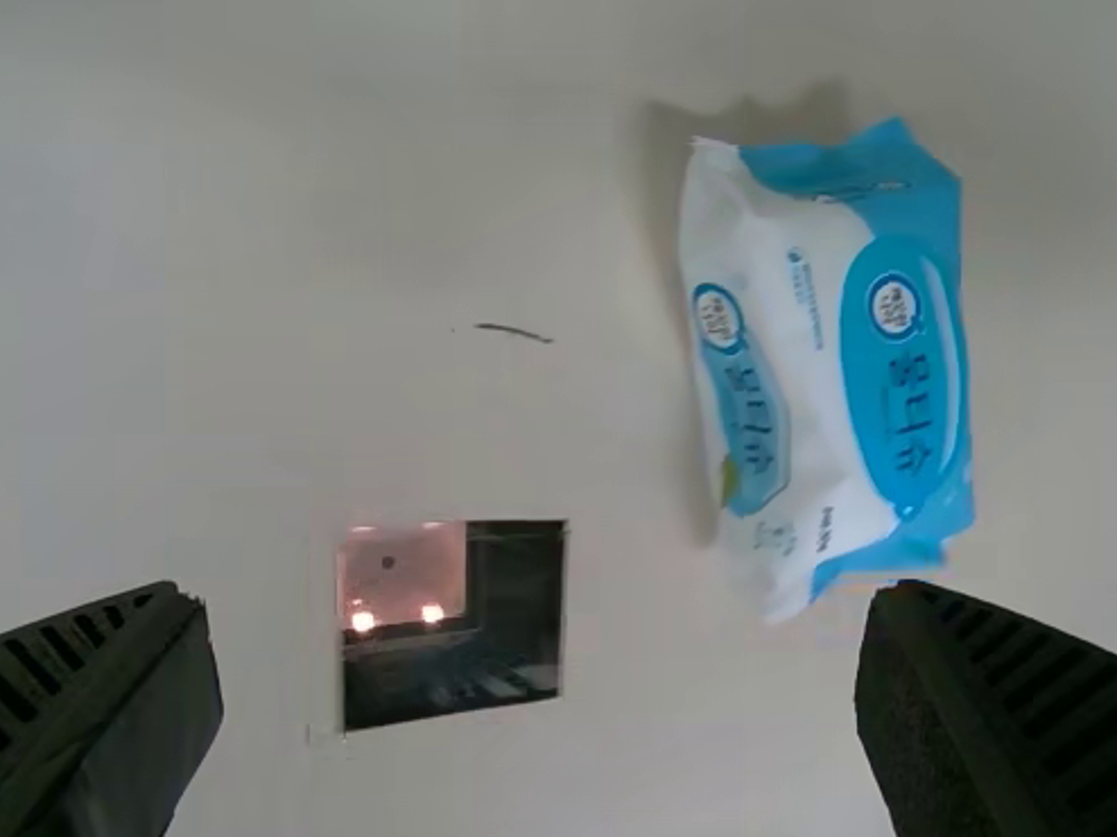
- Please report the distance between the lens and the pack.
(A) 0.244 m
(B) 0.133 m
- A
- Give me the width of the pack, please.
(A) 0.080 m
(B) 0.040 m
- A
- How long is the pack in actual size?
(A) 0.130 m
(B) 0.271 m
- A
